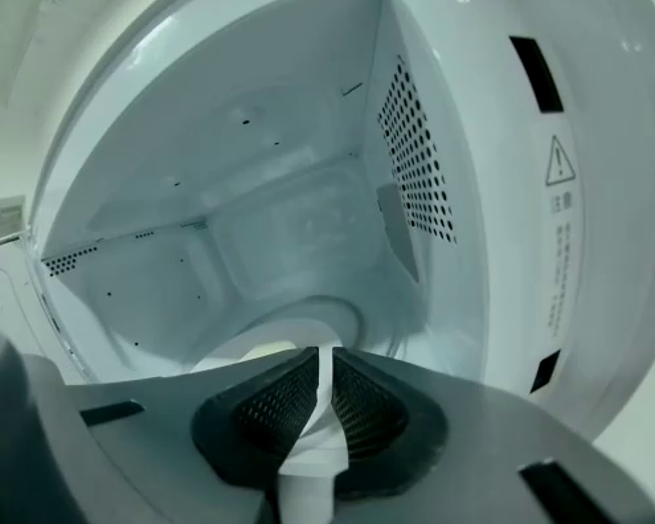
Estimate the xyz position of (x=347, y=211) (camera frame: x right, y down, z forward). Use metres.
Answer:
(0.029, -0.075, 0.286)

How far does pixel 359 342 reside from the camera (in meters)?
0.172

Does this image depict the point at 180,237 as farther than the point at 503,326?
Yes

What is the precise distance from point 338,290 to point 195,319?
220mm

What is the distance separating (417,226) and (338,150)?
17.1 centimetres

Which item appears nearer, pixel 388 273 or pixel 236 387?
pixel 236 387

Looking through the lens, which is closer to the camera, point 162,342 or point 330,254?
point 162,342

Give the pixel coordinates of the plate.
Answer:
[297,335]

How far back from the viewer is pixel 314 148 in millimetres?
209

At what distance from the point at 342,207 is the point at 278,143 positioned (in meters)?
0.133

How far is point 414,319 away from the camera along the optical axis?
16.2 cm

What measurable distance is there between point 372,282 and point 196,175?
0.809 feet

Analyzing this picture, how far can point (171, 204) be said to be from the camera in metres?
0.200

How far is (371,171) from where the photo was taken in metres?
0.199

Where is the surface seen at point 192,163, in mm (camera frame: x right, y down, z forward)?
(-120, -86, 145)

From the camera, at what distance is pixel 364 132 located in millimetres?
157

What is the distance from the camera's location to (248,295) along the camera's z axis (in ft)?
1.154

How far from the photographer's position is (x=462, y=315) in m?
0.068
